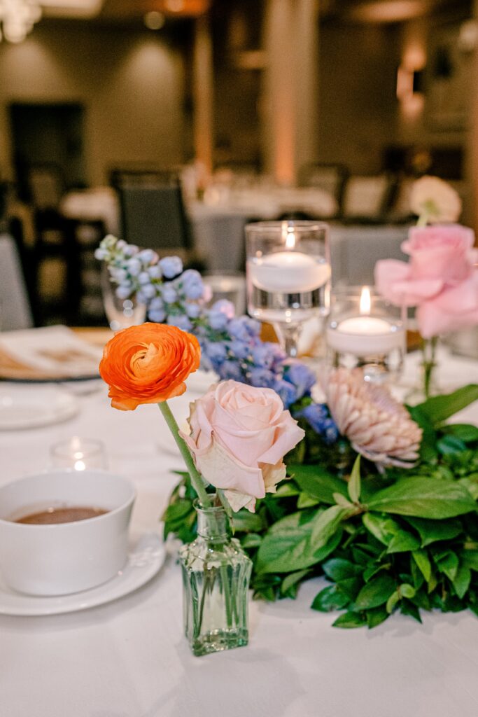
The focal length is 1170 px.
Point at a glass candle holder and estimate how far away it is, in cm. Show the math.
Position in the image: (287, 274)
Endpoints: (287, 221), (289, 355)
Size in pixels = √((289 − 287)² + (355 − 221)²) = 134 px
True size ≈ 12.9 cm
Depth = focal length × true size ÷ size in pixels = 1170 × 12.9 ÷ 134 = 112.6 cm
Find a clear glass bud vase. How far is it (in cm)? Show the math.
Position in the image: (215, 586)
Endpoints: (213, 507), (216, 650)
Size in pixels = √((216 − 213)² + (650 − 507)²) = 143 px
True size ≈ 10.5 cm
Depth = focal length × true size ÷ size in pixels = 1170 × 10.5 ÷ 143 = 85.9 cm
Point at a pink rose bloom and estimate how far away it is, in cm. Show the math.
Position in the image: (241, 441)
Endpoints: (229, 381), (252, 511)
Size in pixels = √((252 − 229)² + (511 − 381)²) = 132 px
True size ≈ 8.7 cm
Depth = focal length × true size ÷ size in pixels = 1170 × 8.7 ÷ 132 = 77.1 cm
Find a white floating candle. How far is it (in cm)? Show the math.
Position in the image: (288, 272)
Endpoints: (249, 272), (329, 273)
Size in pixels = √((329 − 249)² + (273 − 272)²) = 80 px
True size ≈ 7.7 cm
Depth = focal length × true size ÷ size in pixels = 1170 × 7.7 ÷ 80 = 112.6 cm
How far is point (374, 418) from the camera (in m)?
0.93
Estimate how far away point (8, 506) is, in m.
0.95
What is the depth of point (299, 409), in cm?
98.4
